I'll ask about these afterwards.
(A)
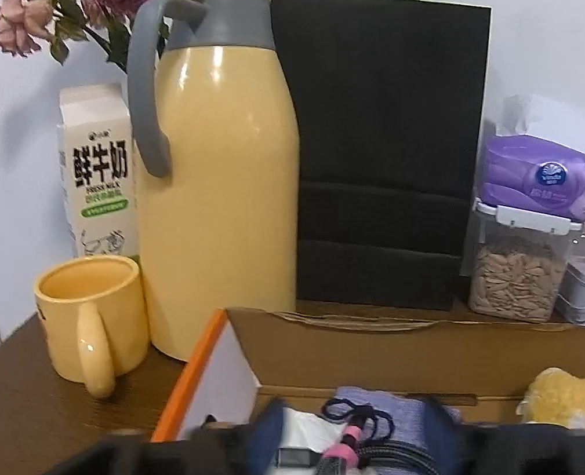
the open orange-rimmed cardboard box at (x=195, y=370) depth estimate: 22.2 centimetres
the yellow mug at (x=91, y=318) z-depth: 28.1 centimetres
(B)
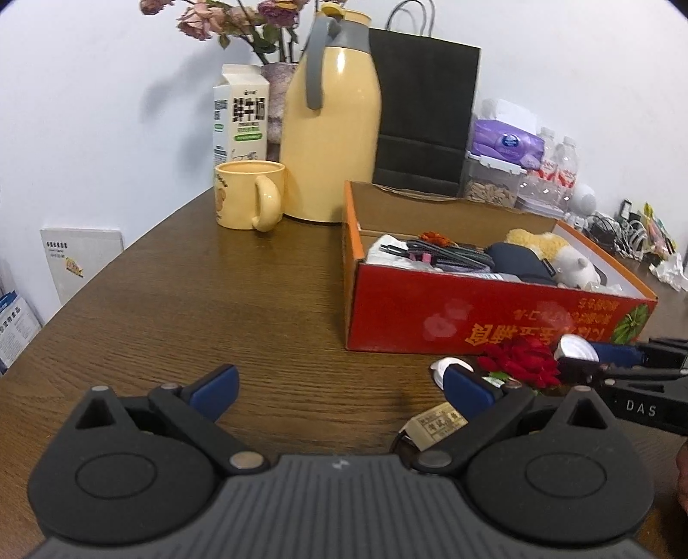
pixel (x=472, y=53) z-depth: 40.5 centimetres
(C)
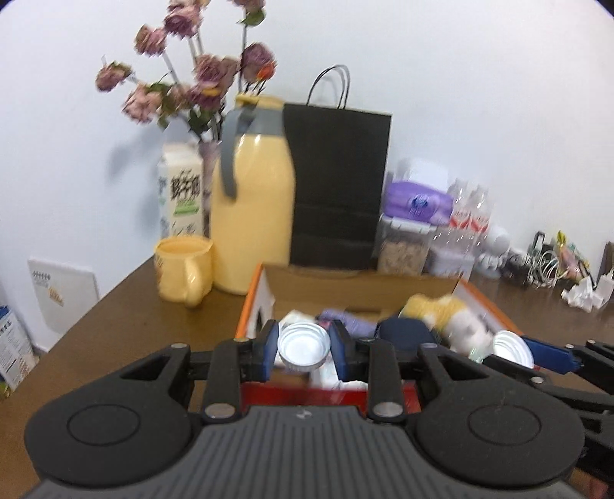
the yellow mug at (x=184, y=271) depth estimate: 38.9 centimetres
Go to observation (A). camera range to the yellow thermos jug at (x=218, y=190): 30.7 centimetres
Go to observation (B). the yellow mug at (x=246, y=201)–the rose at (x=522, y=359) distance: 34.0 centimetres
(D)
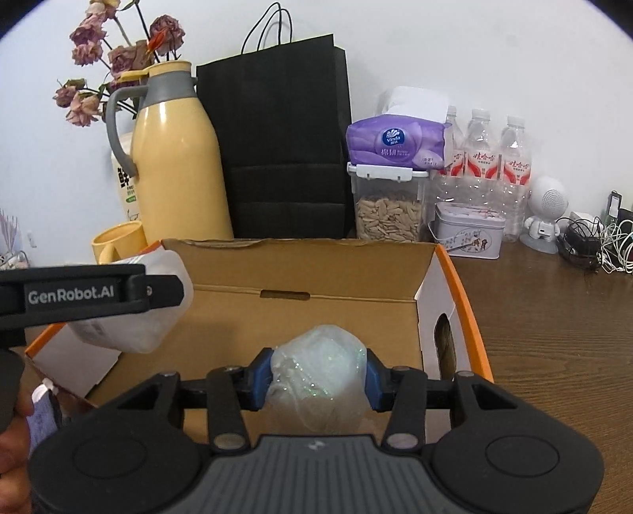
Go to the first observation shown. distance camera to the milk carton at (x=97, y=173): 40.4 centimetres
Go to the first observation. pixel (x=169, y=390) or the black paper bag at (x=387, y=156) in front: Pixel (x=169, y=390)
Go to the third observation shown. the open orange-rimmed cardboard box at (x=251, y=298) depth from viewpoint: 31.2 centimetres
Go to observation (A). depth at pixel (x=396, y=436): 23.6 centimetres
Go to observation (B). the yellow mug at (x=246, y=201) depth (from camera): 37.3 centimetres
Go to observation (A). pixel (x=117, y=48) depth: 41.4 centimetres
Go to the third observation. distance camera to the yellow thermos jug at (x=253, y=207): 41.2 centimetres
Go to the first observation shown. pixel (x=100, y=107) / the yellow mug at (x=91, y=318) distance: 23.2 centimetres
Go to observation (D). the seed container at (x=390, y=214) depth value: 39.7 centimetres
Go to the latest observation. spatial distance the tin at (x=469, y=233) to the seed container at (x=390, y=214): 12.0 centimetres
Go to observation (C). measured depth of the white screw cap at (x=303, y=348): 13.8 centimetres
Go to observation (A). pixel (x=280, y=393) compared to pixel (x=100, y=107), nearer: Pixel (x=280, y=393)
